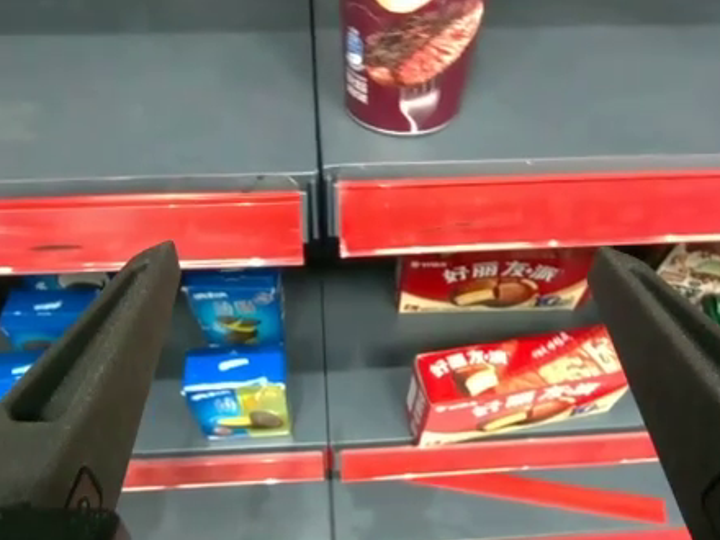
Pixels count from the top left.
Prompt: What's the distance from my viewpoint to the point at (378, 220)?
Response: 26.4 centimetres

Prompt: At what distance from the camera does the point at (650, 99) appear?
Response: 29.4 centimetres

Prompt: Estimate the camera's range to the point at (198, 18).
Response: 35.3 centimetres

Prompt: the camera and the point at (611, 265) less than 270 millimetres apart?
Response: Yes

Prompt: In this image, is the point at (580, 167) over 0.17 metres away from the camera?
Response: Yes

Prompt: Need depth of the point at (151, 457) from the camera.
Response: 50.5 centimetres

